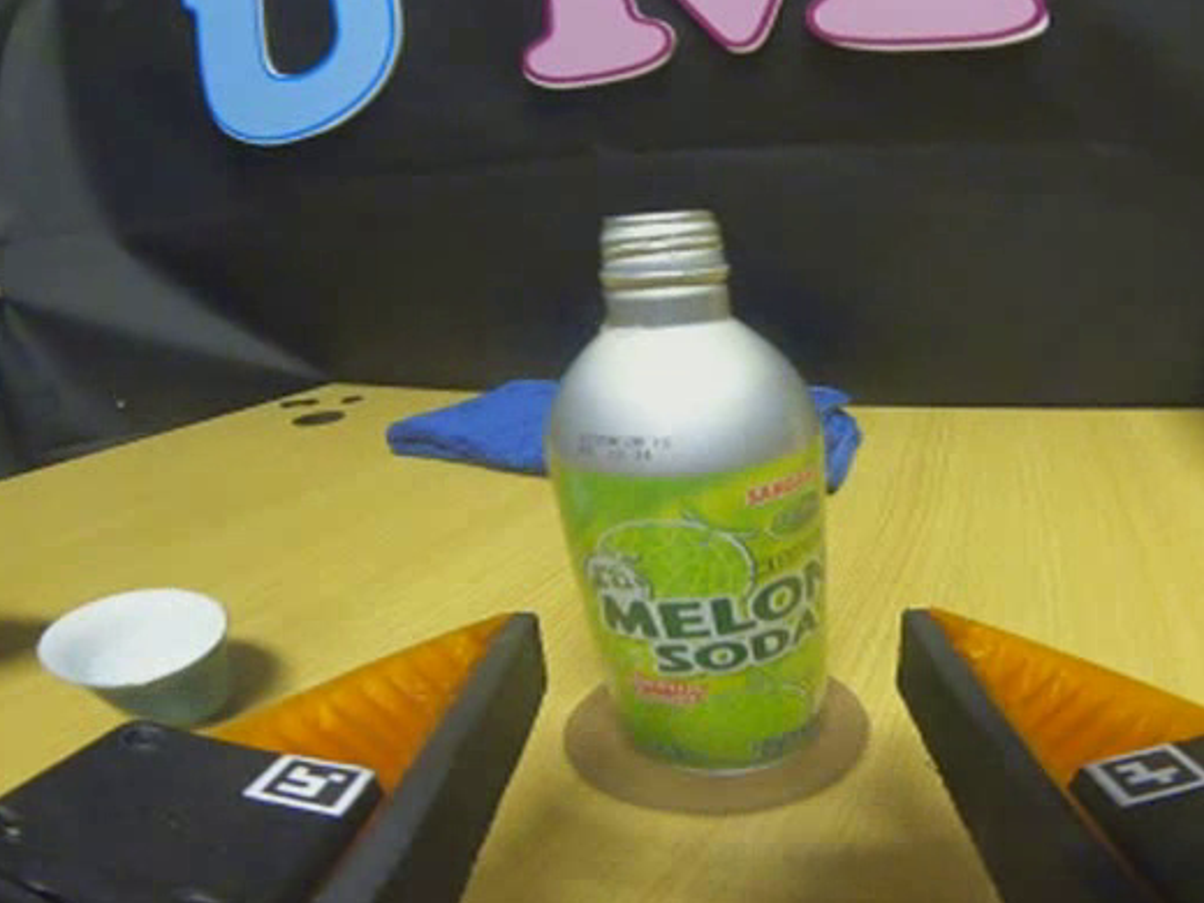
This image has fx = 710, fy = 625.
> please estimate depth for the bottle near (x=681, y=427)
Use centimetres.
~13.9 cm.
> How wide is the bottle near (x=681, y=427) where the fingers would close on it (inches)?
~2.3 in.
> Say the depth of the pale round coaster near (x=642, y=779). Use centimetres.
~17.7 cm.
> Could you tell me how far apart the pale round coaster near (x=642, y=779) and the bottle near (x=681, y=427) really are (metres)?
~0.128 m.
